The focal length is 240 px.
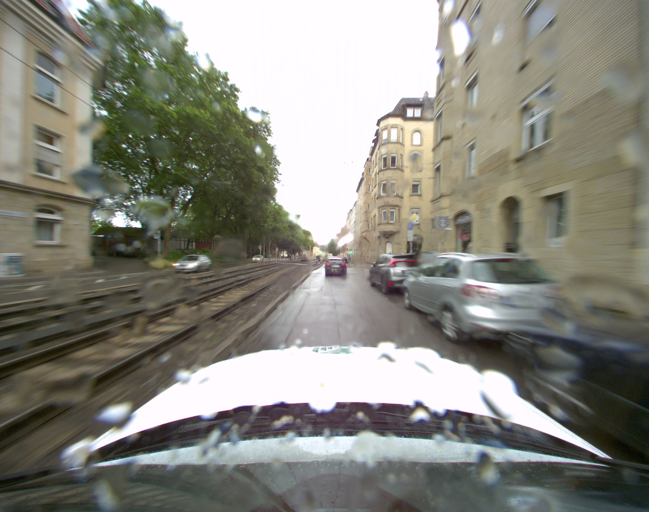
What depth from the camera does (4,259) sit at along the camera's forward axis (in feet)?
38.5

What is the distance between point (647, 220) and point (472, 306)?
4933 mm

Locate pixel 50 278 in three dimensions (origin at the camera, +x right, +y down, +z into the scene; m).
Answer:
(-14.65, 1.22, 12.78)

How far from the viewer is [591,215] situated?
20.6ft

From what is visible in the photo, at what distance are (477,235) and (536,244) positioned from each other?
3.29 meters

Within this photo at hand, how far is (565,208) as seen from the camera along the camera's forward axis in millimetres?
6991

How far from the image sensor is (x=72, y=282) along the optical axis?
40.5 feet

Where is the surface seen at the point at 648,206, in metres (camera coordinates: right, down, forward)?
(6.78, -1.00, 5.16)

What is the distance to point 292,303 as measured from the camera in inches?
305

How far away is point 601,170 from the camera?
238 inches

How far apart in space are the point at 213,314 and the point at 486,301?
5.50 meters

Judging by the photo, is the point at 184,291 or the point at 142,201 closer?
the point at 184,291

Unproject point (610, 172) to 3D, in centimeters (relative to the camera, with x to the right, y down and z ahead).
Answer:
(677, -194, 583)

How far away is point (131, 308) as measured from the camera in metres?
6.23

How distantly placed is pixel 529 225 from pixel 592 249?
2.15 meters

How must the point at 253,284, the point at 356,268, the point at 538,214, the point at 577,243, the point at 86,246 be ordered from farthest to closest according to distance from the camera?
1. the point at 356,268
2. the point at 86,246
3. the point at 253,284
4. the point at 538,214
5. the point at 577,243

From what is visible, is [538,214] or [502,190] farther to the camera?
[502,190]

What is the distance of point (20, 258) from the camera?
12273 mm

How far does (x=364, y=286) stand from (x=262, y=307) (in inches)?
248

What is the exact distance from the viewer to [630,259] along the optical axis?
17.9 ft

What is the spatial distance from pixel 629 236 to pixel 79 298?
1495cm

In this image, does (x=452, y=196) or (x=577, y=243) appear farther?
(x=452, y=196)

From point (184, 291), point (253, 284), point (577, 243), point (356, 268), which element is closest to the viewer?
point (577, 243)
